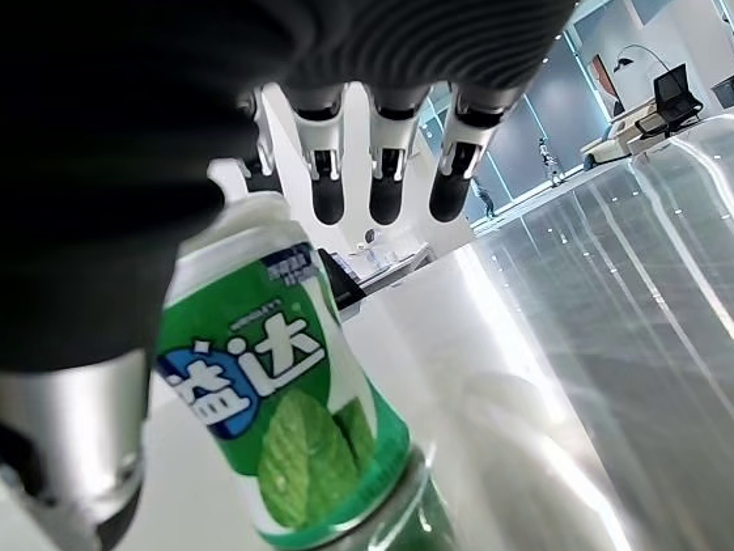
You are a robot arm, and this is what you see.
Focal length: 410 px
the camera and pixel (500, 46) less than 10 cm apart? yes
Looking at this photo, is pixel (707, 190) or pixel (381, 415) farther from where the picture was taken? pixel (707, 190)
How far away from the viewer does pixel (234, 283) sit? 9.9 cm
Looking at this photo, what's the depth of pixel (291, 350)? 10.6 cm
